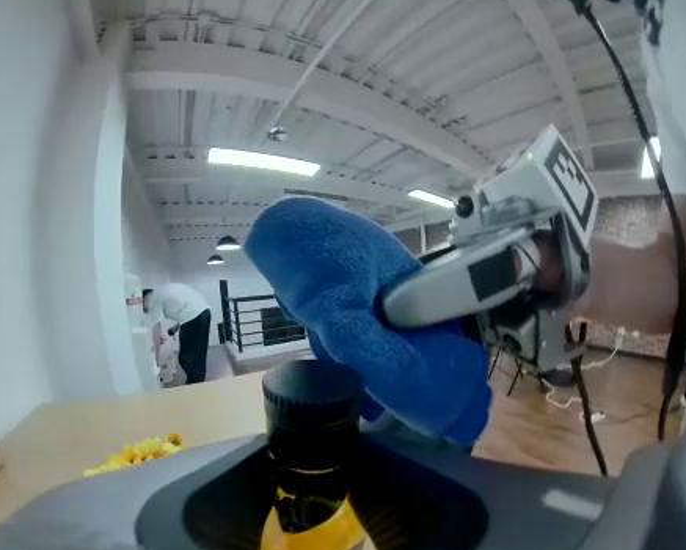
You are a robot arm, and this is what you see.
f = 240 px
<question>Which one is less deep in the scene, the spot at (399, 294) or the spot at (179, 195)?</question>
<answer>spot at (399, 294)</answer>
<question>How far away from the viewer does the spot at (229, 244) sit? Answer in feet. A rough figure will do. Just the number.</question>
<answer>14</answer>
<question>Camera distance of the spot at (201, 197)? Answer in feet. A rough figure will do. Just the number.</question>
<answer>14</answer>
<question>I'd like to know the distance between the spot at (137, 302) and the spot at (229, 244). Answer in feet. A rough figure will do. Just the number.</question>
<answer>10</answer>
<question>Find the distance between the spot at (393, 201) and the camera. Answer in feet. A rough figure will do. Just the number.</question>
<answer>16</answer>
